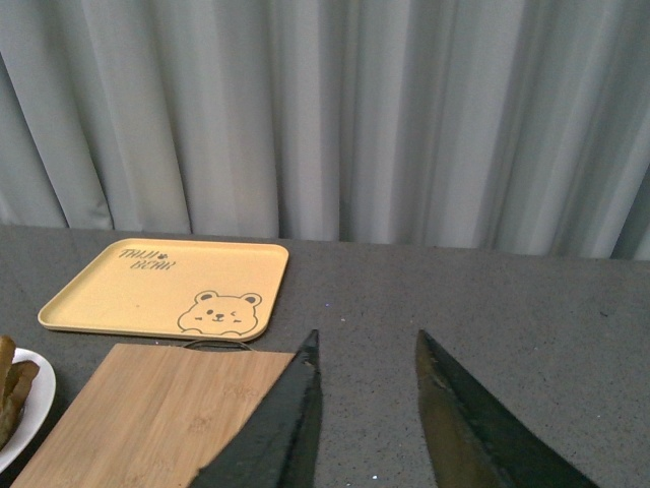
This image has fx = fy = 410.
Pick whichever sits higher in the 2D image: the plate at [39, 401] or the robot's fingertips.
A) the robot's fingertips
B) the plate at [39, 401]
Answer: A
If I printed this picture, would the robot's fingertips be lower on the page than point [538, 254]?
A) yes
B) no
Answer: A
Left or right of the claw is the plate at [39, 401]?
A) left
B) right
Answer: A
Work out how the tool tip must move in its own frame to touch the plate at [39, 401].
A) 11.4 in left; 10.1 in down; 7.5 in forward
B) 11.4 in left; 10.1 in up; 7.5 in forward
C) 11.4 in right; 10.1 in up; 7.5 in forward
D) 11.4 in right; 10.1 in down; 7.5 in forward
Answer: A
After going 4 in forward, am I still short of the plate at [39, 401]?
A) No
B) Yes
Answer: B
